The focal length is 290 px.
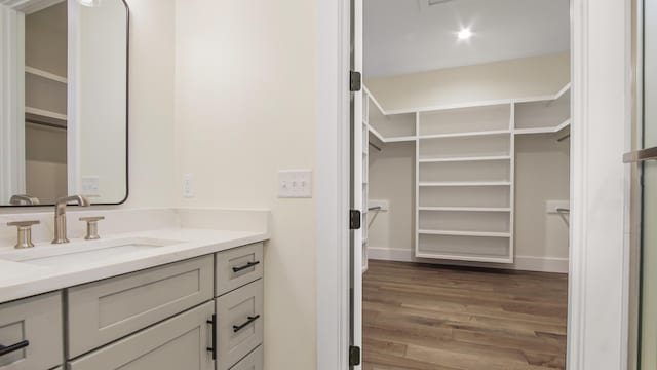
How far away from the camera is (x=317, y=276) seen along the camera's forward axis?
1.32m

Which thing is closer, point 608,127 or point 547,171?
point 608,127

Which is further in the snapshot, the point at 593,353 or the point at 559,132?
the point at 559,132

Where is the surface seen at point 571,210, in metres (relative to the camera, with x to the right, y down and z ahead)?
(0.90, 0.09, 1.09)

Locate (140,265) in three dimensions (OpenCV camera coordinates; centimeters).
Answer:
(-53, 23, 83)

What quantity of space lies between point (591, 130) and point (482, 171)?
9.38 ft

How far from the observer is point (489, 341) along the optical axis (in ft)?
6.40

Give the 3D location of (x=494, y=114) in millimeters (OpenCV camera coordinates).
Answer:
(2080, -882, 3695)

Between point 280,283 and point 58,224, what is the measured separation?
0.90m

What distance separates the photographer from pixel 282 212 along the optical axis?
1415 mm

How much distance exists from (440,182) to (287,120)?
2.94m

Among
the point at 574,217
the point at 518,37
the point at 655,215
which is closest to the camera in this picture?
the point at 655,215

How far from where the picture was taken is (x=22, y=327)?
60 centimetres

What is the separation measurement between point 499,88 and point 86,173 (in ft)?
13.7

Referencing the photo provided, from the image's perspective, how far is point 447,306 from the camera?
8.32 ft

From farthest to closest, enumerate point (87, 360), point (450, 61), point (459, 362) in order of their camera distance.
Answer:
point (450, 61) > point (459, 362) > point (87, 360)

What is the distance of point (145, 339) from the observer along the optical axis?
33.3 inches

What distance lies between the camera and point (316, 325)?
1.32 meters

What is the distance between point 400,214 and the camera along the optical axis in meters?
4.18

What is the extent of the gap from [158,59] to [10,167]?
851mm

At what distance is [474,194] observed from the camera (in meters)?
3.73

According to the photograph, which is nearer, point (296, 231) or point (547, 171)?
point (296, 231)

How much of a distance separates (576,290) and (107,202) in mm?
1974
